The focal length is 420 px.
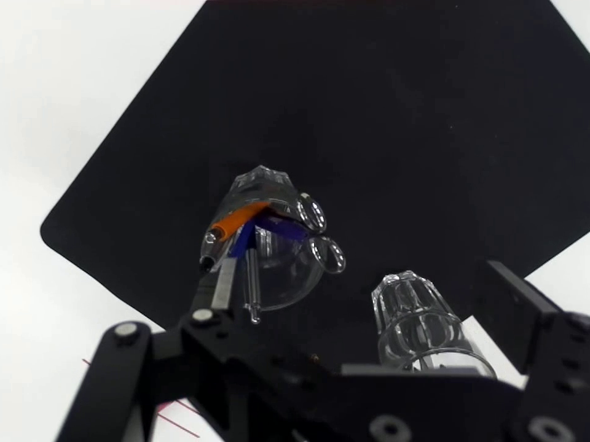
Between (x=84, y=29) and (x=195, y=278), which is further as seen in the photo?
(x=195, y=278)

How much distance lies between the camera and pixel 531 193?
376 millimetres

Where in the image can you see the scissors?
(328, 255)

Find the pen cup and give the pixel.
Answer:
(287, 277)

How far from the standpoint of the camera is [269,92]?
336 millimetres

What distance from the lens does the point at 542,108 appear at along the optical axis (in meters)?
0.346

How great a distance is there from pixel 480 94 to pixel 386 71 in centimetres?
7.8

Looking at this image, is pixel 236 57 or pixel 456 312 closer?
pixel 236 57

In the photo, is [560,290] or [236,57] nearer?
[236,57]

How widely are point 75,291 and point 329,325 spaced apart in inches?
10.22

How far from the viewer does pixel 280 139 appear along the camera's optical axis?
0.352m

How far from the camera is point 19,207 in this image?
1.223 feet

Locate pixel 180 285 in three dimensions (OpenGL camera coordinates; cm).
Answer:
(-11.4, -6.4, -41.0)

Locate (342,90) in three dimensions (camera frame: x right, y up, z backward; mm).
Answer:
(37, 104, -337)

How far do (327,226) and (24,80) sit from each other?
28.0cm

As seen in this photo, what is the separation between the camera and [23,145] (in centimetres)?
34.9

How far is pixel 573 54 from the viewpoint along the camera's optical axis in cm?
33.0

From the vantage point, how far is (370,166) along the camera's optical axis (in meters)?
0.363

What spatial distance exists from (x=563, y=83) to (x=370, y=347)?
292mm
